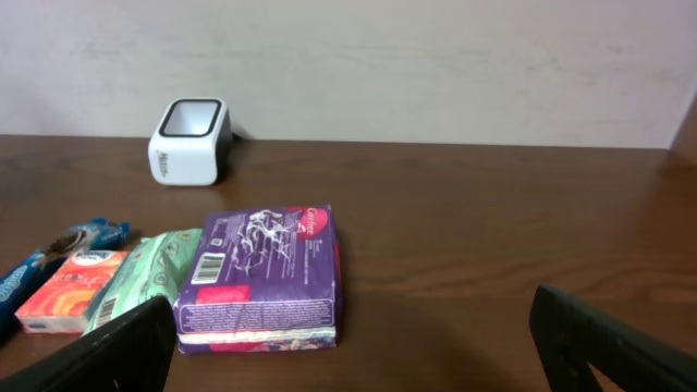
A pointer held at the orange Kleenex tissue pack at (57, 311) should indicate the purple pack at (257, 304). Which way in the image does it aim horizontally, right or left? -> right
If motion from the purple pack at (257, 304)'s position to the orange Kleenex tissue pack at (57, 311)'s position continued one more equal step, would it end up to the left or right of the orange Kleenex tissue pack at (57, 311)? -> left
